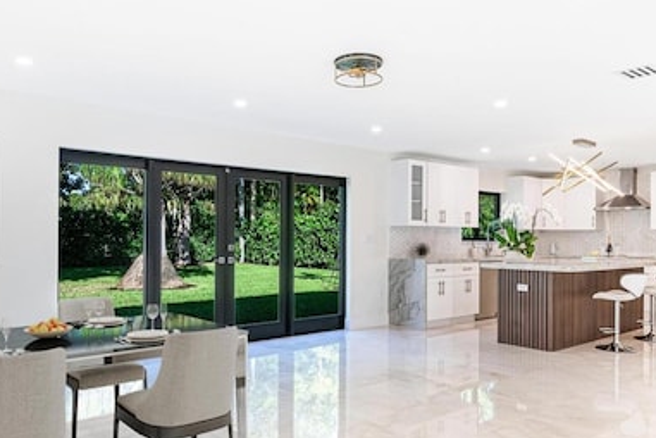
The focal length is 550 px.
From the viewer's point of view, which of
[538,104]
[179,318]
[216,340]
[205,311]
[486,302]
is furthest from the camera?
[486,302]

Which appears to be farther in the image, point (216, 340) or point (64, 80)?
point (64, 80)

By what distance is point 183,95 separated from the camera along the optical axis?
4935 millimetres

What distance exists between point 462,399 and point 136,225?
3.58 meters

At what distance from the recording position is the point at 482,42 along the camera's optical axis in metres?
3.64

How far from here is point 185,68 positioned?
415 cm

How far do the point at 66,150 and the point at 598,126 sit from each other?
5497 millimetres

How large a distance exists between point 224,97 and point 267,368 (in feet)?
8.43

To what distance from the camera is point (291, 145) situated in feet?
22.5

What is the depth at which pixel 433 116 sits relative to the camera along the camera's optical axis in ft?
18.9

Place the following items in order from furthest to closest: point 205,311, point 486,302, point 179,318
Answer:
point 486,302
point 205,311
point 179,318

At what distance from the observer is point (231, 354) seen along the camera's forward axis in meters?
2.69

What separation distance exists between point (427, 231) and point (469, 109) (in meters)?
3.35

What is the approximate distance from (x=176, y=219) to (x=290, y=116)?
1642mm

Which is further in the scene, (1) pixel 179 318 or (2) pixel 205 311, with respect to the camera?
(2) pixel 205 311

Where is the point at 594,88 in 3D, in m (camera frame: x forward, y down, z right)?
(4.67, -1.08, 2.22)

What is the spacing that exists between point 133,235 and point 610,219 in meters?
8.25

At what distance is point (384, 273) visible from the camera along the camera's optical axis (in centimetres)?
791

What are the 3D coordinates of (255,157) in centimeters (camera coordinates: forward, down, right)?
(649, -71, -85)

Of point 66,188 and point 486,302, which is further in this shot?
point 486,302

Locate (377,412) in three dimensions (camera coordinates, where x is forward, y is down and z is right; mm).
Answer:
(3936, 1395, 358)

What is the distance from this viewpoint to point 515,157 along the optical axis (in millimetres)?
8467

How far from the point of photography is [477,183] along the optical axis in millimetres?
8754
